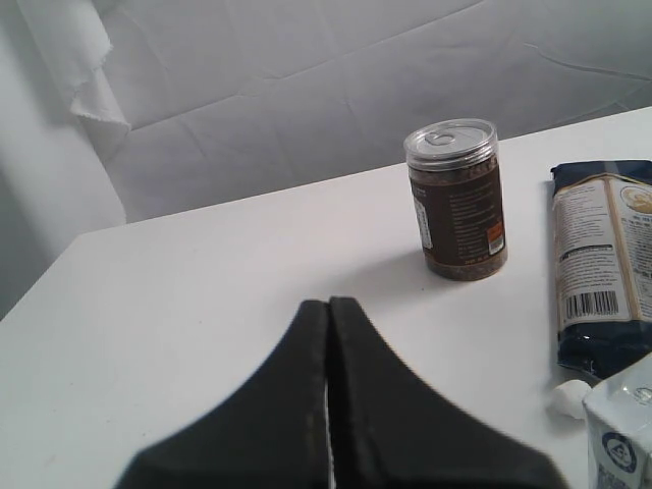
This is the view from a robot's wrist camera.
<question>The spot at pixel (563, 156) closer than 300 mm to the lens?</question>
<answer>No</answer>
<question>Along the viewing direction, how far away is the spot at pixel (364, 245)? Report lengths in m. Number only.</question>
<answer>0.509</answer>
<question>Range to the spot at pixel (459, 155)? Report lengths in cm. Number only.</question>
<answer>36.1</answer>
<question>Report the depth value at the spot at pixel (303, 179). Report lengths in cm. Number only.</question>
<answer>88.5</answer>
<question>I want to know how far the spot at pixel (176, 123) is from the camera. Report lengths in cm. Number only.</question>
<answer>82.8</answer>
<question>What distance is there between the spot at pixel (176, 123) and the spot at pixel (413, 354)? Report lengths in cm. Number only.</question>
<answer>61.0</answer>
